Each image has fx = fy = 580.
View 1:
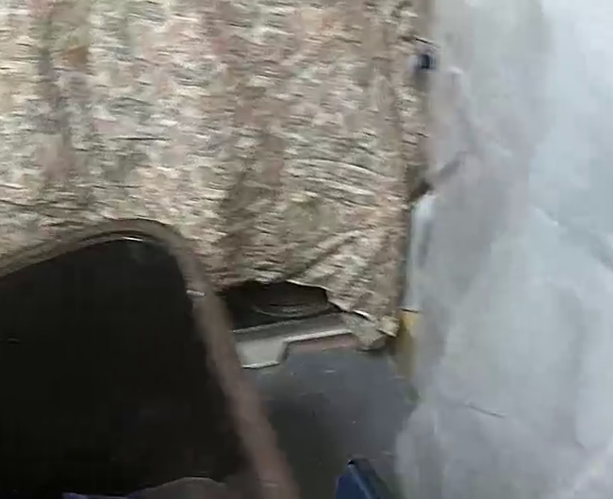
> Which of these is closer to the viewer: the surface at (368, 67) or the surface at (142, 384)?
The surface at (142, 384)
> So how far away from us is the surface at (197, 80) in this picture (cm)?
56 cm
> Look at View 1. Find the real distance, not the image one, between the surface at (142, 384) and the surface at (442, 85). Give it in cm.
33 cm
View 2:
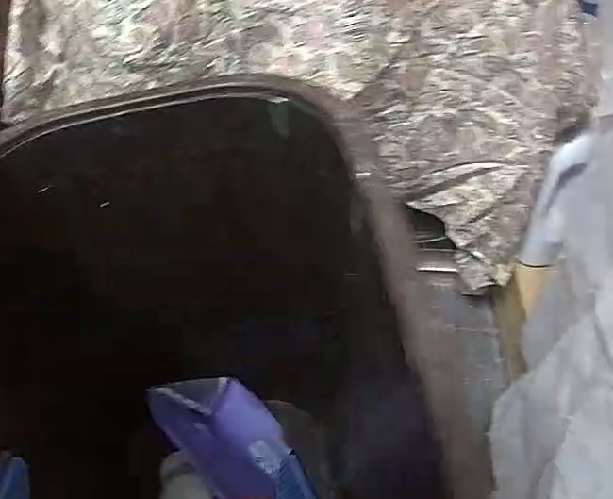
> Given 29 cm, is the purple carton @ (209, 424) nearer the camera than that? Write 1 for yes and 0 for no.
0
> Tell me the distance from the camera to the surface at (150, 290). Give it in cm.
37 cm
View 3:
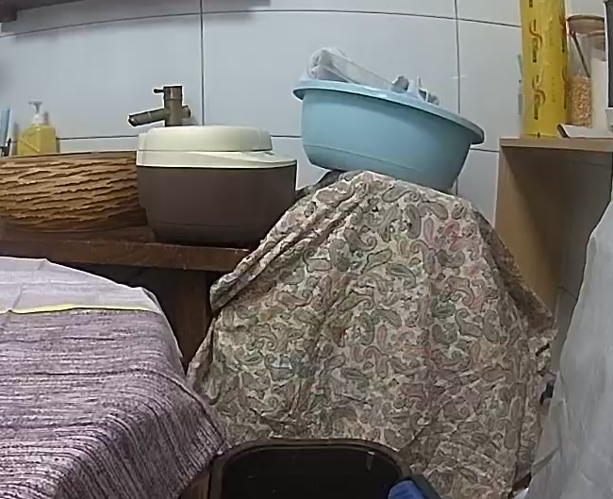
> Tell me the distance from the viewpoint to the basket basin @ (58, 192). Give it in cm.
95 cm
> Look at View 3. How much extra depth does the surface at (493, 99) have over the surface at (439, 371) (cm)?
39 cm
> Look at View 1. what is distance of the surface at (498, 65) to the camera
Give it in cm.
33 cm
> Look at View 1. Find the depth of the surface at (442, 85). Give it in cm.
45 cm
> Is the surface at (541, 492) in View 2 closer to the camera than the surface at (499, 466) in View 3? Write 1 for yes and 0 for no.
1
